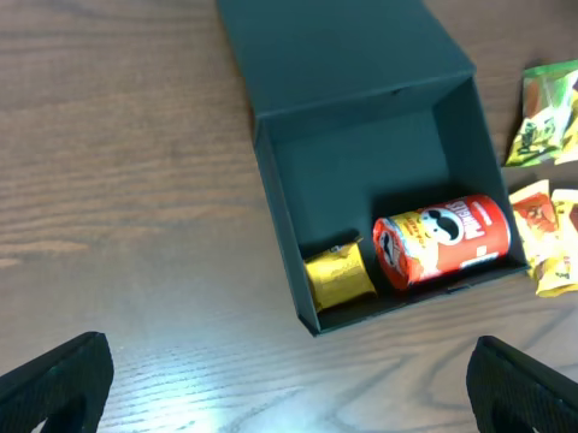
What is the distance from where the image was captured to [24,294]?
355 millimetres

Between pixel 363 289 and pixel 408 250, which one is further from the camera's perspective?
pixel 363 289

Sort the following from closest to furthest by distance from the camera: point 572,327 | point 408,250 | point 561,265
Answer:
point 408,250, point 561,265, point 572,327

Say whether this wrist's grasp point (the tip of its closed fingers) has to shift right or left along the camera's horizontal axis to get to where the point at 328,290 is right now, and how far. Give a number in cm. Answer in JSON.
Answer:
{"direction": "right", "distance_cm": 3.8}

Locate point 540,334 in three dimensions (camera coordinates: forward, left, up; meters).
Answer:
(0.417, -0.270, -0.127)

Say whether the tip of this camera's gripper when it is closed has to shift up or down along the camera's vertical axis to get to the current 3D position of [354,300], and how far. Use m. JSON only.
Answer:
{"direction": "down", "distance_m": 0.045}

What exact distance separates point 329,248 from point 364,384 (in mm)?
140

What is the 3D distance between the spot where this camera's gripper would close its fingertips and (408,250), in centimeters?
25.8

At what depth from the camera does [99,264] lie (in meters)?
0.366

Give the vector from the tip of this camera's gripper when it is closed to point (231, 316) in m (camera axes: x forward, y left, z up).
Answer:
(0.283, 0.054, -0.063)

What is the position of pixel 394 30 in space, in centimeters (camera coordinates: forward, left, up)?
(38.0, -10.3, 18.1)

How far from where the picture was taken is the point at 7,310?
352 millimetres

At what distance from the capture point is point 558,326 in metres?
0.420

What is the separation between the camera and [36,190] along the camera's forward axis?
1.195ft

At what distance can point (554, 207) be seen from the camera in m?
0.410

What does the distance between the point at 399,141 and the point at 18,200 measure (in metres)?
0.378

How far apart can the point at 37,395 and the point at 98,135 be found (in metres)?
0.354

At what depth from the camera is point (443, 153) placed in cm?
41.7

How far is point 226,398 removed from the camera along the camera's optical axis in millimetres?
371

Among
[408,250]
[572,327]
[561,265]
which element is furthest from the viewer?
[572,327]

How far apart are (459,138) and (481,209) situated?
79 millimetres

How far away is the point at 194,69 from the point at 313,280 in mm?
241

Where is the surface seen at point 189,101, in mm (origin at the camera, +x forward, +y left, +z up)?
(390, 99, 115)

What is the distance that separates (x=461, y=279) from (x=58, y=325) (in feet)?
1.213

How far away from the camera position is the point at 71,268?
0.362m

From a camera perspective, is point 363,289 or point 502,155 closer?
point 363,289

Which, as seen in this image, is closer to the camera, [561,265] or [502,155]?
[561,265]
